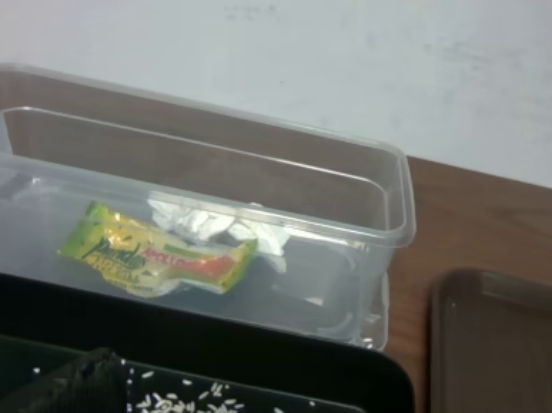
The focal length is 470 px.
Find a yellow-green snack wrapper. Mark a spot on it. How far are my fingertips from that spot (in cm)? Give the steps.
Where the fingertips would meet: at (335, 373), depth ≈ 9.5 cm
Yellow-green snack wrapper: at (144, 259), depth ≈ 28.3 cm
Forward = object depth − fingertip depth = 28.3 − 9.5 = 18.8 cm
Right of the fingertips ≈ -11.9 cm
Down from the fingertips ≈ -0.3 cm
Distance = √(forward² + right² + down²) = √(18.8² + (-11.9)² + (-0.3)²) = 22.3 cm
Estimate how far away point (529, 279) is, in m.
0.427
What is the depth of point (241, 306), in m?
0.302
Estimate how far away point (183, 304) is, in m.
0.301
